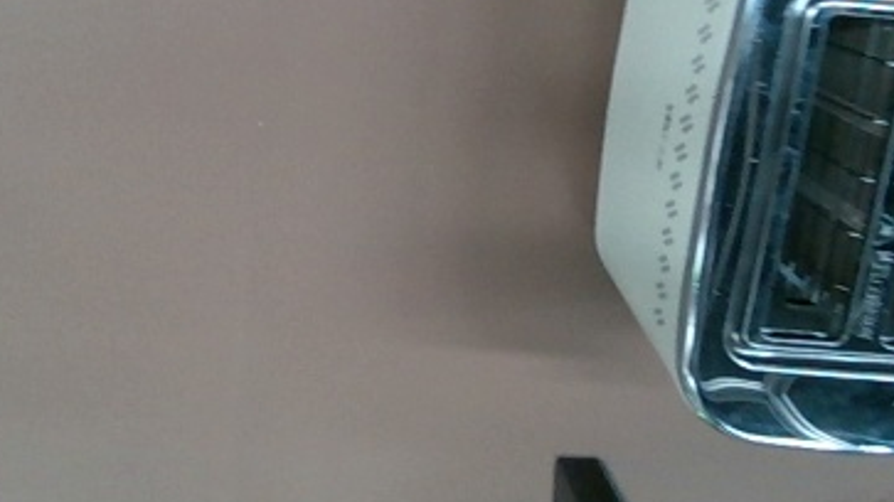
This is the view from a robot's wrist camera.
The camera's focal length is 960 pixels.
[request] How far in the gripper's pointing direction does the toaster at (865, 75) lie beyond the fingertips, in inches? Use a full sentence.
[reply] The toaster at (865, 75) lies ahead of the gripper tips, along the gripper axis, by 9.1 inches.
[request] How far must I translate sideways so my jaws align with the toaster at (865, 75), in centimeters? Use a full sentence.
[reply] The left/right displacement of the toaster at (865, 75) relative to the tool tip is 22.7 centimeters right.
